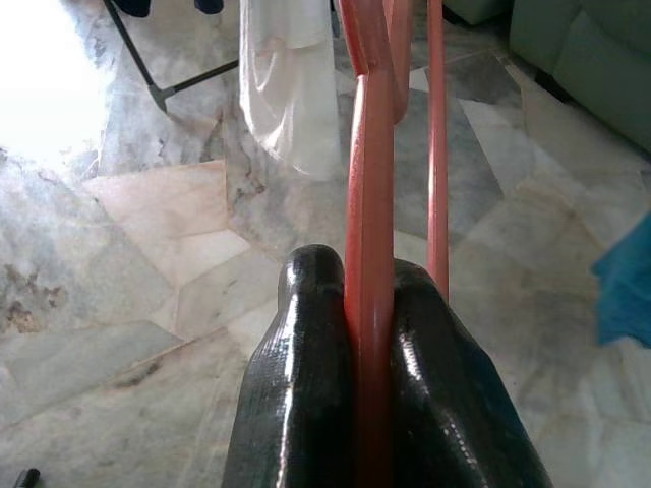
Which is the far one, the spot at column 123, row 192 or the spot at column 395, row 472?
the spot at column 123, row 192
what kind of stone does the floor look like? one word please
marble
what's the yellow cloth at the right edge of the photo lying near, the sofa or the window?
the cloth there is blue, not yellow
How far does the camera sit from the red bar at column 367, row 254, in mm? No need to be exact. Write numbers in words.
sixty-nine millimetres
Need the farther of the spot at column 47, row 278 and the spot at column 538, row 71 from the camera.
the spot at column 538, row 71
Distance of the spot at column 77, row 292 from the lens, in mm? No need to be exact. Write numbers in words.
eight hundred twenty-one millimetres
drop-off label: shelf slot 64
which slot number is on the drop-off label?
the drop-off label says slot 64.
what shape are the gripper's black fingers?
long, with rounded, narrower tips
